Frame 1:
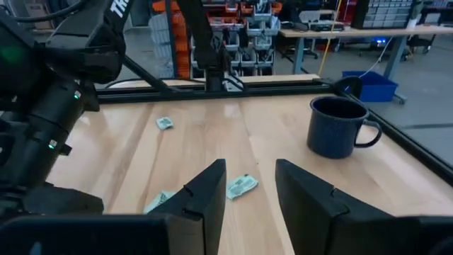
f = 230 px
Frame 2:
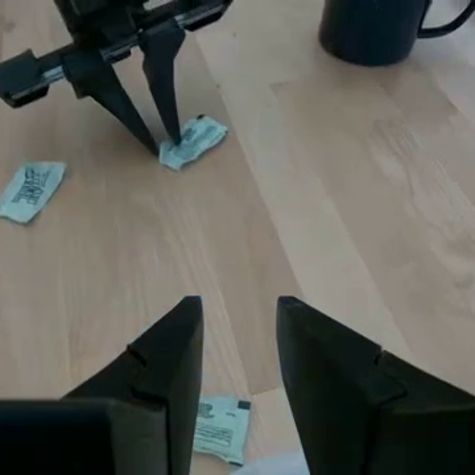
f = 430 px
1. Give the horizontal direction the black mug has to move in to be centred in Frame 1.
Left.
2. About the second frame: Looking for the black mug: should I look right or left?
Right.
